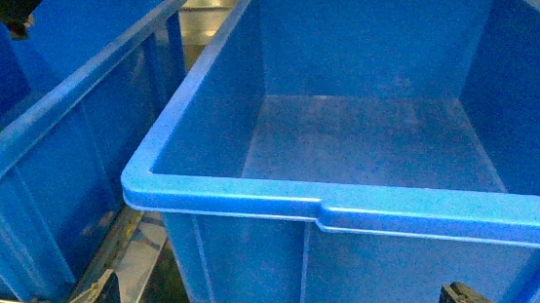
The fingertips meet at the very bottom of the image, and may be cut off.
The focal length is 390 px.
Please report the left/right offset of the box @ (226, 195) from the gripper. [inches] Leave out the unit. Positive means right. -0.8
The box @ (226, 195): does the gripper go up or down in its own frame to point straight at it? down
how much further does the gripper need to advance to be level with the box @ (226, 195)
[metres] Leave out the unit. 0.109
